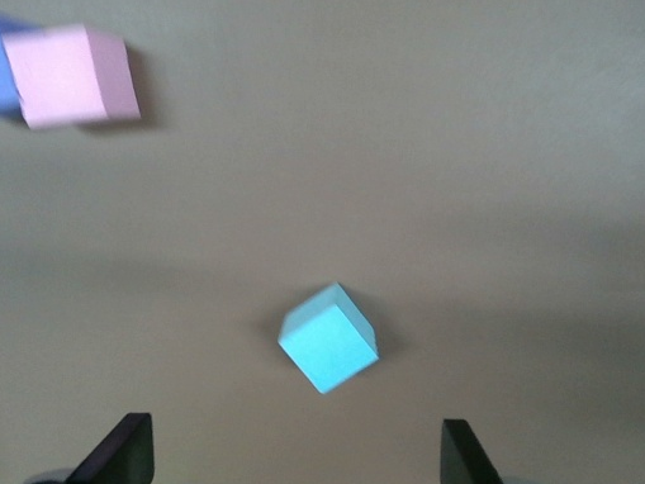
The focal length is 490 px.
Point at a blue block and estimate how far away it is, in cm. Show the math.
Position in the image: (328, 338)
Opposite edges: (303, 304), (353, 374)
Size in pixels = √((353 − 303)² + (374 − 304)²) = 86 px
True size ≈ 7.5 cm
Distance from the camera = focal length × true size ÷ size in pixels = 490 × 7.5 ÷ 86 = 42.7 cm
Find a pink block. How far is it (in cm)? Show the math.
Position in the image: (69, 70)
Opposite edges: (15, 83), (128, 69)
Size in pixels = √((128 − 15)² + (83 − 69)²) = 114 px
True size ≈ 8.2 cm
Distance from the camera = focal length × true size ÷ size in pixels = 490 × 8.2 ÷ 114 = 35.2 cm
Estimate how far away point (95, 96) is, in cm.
35.6
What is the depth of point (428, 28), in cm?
39.1
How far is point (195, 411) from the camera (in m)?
0.489
